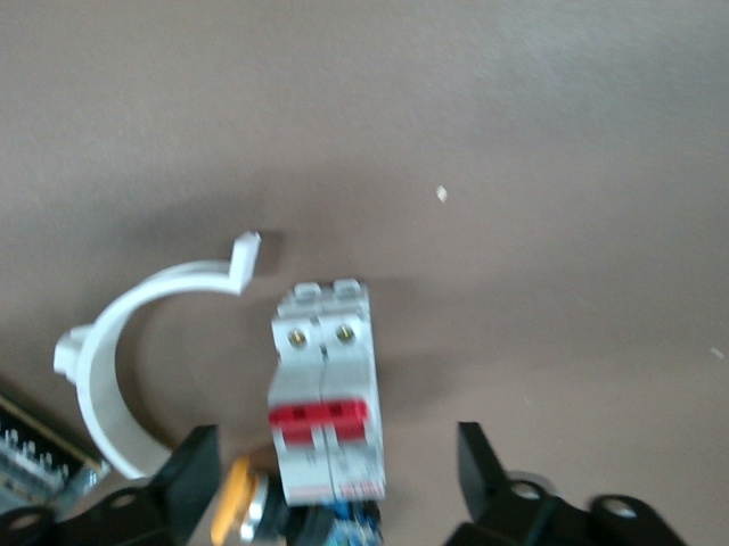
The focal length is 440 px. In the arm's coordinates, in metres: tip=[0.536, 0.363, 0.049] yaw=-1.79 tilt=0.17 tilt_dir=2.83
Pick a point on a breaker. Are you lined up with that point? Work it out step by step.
Breaker: at (325, 391)
Where the gripper would land: (338, 435)
Offset right in the picture ~ -0.003 m
Offset up in the picture ~ 0.025 m
Picture right, in the arm's axes = (cos(yaw), sin(yaw)) = (cos(-1.79), sin(-1.79)) = (-0.217, -0.976)
Picture up, in the arm's axes = (-sin(yaw), cos(yaw)) = (0.976, -0.217)
Move = offset right * picture right + offset up * picture up = -0.003 * (-0.217, -0.976) + 0.025 * (0.976, -0.217) = (0.025, -0.002) m
Target = tip + move = (0.536, 0.363) + (0.025, -0.002) = (0.561, 0.361) m
Distance to move = sqrt(0.025**2 + (-0.002)**2) = 0.025 m
Lined up (within 0.02 m)? 0.025 >= 0.02, so no
